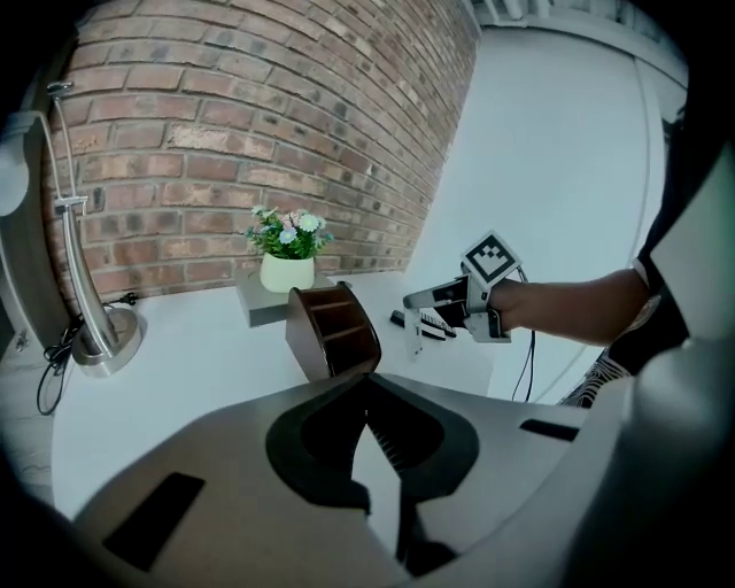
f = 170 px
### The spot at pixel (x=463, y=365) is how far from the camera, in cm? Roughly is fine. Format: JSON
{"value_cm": 40}

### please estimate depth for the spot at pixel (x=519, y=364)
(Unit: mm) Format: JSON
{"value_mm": 674}

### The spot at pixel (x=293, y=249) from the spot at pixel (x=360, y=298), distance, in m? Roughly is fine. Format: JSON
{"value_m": 0.29}

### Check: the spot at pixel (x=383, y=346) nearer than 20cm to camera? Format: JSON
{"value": false}

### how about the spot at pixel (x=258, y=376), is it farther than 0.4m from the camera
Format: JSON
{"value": false}

